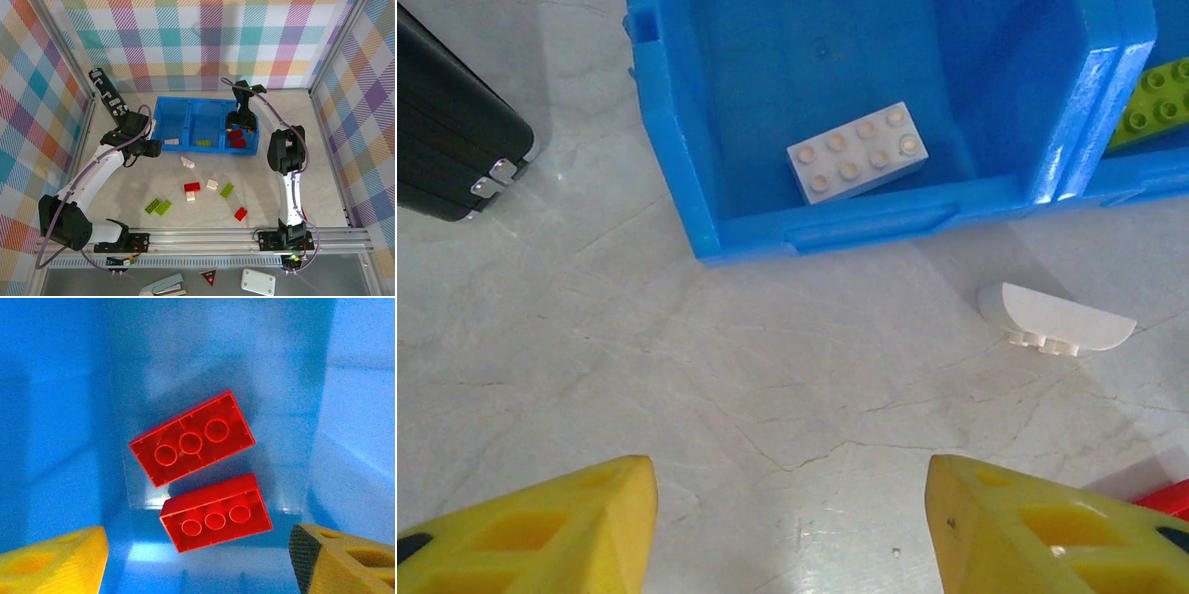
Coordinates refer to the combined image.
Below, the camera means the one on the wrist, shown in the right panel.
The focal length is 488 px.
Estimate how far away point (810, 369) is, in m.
0.254
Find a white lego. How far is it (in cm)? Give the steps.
Pixel: (857, 151)
Opposite edges: (798, 180), (917, 133)
Size in the image = √((917 − 798)² + (180 − 133)²) = 128 px
Real size ≈ 6.3 cm
Distance from the camera = focal length × real size ÷ size in the image = 488 × 6.3 ÷ 128 = 24.0 cm
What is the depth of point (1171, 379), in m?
0.250
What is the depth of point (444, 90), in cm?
18.7
